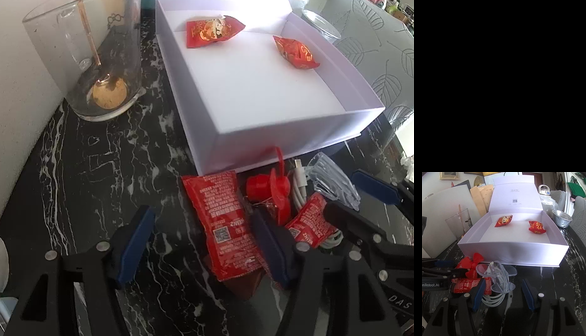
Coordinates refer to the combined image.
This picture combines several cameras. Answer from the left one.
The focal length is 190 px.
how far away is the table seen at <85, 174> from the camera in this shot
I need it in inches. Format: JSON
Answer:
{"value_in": 5.0}
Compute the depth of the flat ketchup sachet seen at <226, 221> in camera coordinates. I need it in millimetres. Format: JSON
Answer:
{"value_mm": 115}
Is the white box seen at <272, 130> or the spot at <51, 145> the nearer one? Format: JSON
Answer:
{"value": "white box seen at <272, 130>"}
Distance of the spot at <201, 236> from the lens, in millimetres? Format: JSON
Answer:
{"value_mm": 123}
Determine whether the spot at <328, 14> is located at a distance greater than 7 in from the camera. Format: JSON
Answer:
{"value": true}
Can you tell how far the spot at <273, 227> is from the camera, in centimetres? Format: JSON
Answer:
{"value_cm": 9.1}
